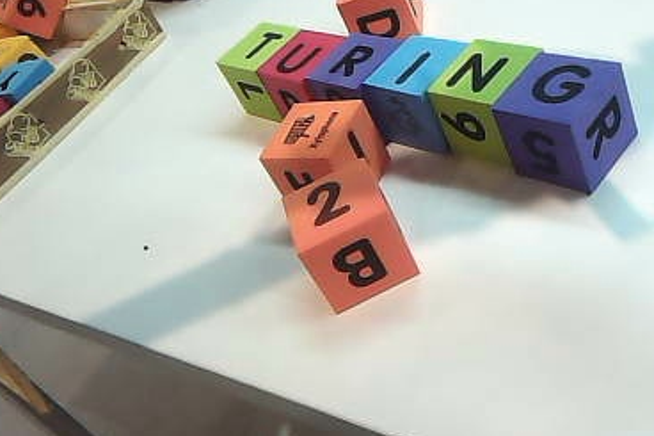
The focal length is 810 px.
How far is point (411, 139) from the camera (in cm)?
50.5
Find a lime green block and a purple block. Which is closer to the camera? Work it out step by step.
Lime green block: pixel (468, 89), depth ≈ 44.8 cm
Purple block: pixel (567, 121), depth ≈ 39.8 cm
Compare the depths: 39.8 < 44.8
Closer to the camera: purple block
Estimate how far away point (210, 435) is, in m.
1.471
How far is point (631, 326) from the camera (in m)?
0.359
